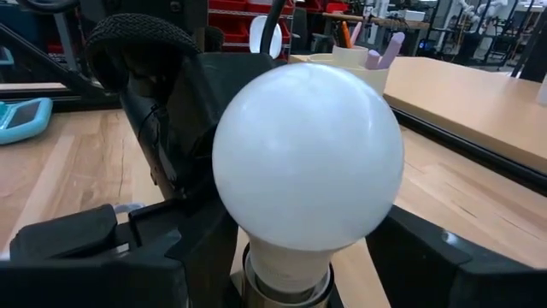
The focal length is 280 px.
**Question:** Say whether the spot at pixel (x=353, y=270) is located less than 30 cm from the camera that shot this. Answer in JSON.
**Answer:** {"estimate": true}

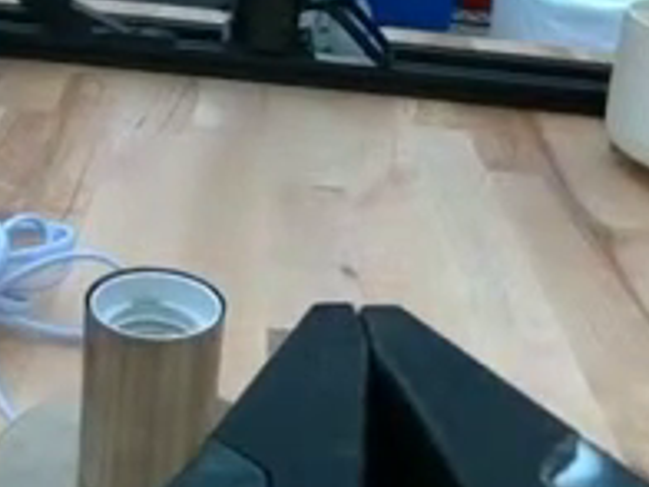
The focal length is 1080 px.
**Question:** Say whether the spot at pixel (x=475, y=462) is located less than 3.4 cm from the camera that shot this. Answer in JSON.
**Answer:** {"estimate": false}

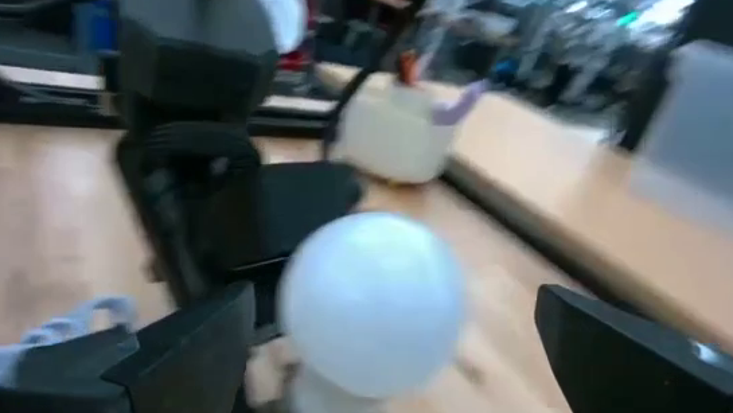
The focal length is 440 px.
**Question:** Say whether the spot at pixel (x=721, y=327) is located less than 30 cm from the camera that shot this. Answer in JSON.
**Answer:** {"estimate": false}

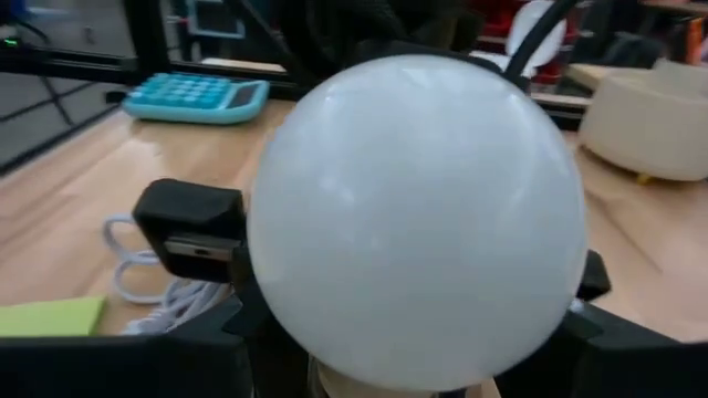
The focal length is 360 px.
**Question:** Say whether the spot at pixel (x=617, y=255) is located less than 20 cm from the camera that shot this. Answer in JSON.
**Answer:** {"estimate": false}

